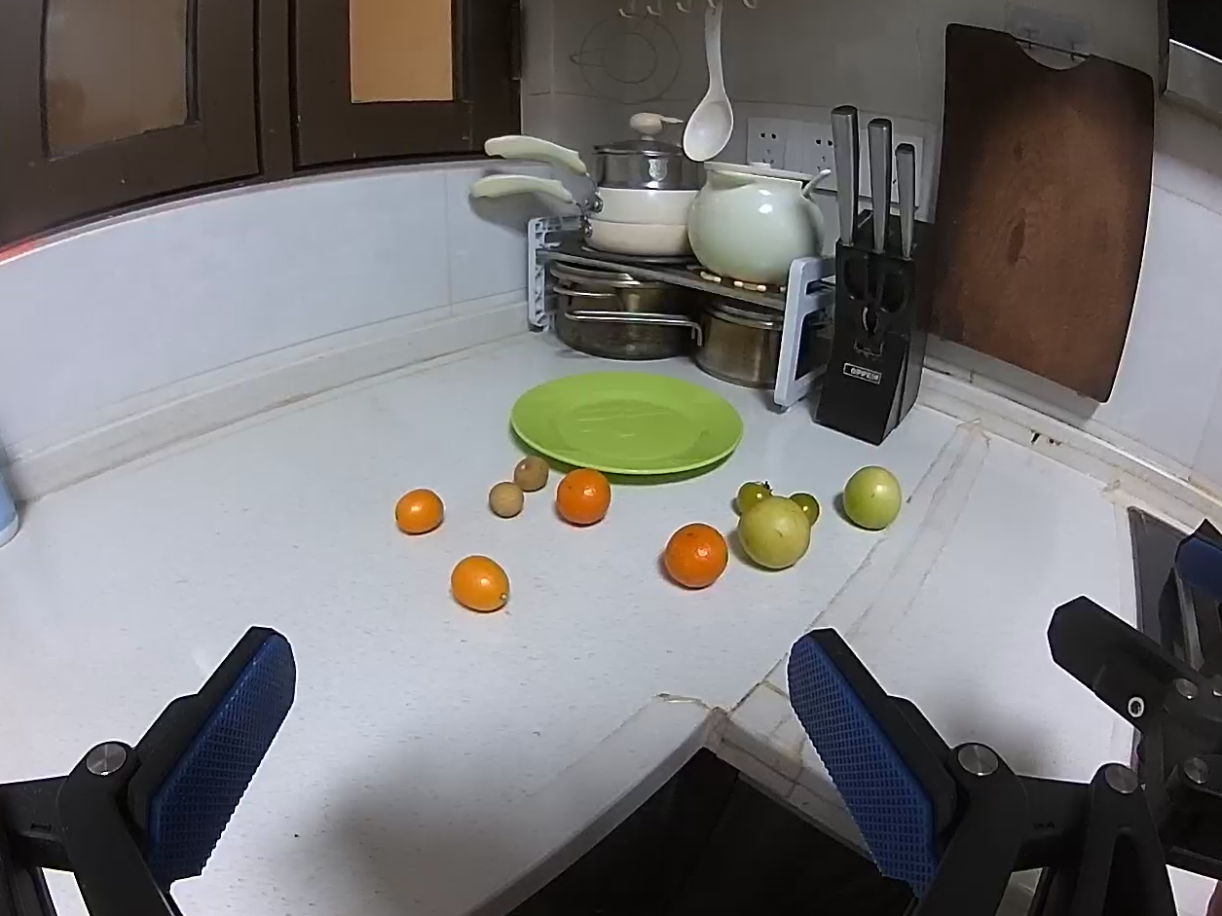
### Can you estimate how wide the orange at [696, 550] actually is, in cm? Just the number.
4.0

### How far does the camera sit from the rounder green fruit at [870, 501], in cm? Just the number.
41.4

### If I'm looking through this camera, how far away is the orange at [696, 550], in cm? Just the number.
36.8

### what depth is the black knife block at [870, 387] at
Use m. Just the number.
0.544

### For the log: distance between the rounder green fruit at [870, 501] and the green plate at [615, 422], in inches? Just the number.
10.3

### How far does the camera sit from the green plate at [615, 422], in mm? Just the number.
590

